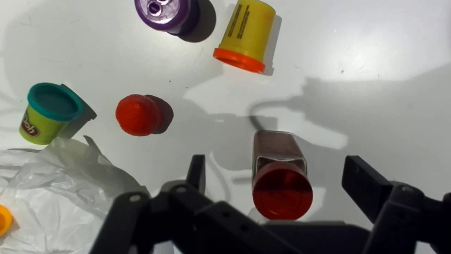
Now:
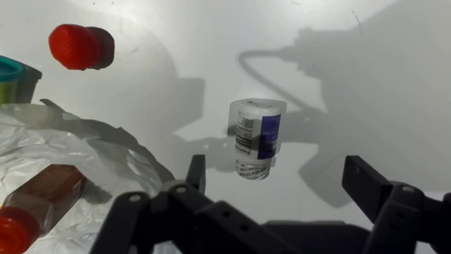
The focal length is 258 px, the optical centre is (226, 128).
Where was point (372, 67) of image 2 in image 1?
hidden
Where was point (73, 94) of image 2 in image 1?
[115, 142]
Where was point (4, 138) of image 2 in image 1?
[41, 174]
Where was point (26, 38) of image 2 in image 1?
[97, 83]
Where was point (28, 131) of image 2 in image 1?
[64, 174]
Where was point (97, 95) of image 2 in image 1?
[136, 151]
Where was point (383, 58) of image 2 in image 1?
hidden
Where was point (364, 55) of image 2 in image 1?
hidden
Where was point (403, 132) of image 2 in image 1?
out of view
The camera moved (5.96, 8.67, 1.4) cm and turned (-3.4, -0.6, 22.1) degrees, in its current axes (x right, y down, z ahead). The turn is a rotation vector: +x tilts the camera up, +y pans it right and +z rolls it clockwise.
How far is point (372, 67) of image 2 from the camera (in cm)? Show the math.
Same point in image 1: hidden, so can't triangulate
Depth by eye ≈ 29.4 cm
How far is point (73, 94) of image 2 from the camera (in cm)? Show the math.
Same point in image 1: (115, 142)
Lens distortion: small
With the camera's turn undone = (115, 142) rotated by (3.4, 0.6, -22.1) degrees = (129, 167)
Parallax in y = 167 − 94 = 73 px
Pixels from centre = 167 − 128 = 39 px
Depth = (focal length × move down − pixels from centre × move ahead) ÷ parallax = (258 × 8.67 − 39 × 1.4) ÷ 73 = (2236.86 − 54.6) ÷ 73 = 2182.26 ÷ 73 = 29.9 cm
